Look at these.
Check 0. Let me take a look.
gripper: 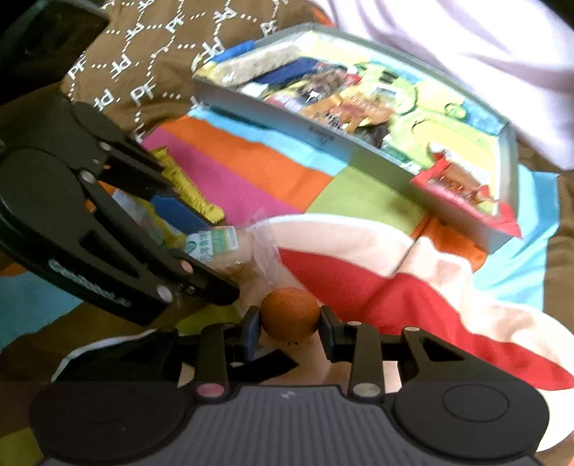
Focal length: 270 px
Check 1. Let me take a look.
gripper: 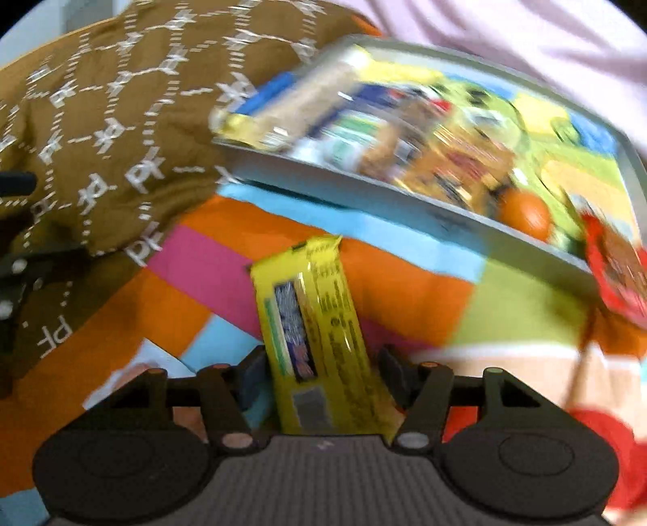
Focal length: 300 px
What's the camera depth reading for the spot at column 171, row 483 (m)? 0.038m
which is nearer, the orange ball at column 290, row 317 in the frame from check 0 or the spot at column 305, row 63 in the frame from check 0 the orange ball at column 290, row 317 in the frame from check 0
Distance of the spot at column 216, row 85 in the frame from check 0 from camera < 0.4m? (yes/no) yes
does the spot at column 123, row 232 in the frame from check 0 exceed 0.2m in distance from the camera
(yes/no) no
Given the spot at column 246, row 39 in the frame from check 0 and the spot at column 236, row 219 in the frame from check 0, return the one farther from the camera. the spot at column 246, row 39 in the frame from check 0
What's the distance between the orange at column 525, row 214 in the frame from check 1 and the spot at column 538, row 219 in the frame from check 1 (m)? 0.008m
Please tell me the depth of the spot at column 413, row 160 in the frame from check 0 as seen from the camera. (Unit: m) 0.231m
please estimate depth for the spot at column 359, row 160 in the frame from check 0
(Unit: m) 0.207m
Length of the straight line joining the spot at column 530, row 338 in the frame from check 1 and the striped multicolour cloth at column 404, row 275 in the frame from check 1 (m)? 0.087m
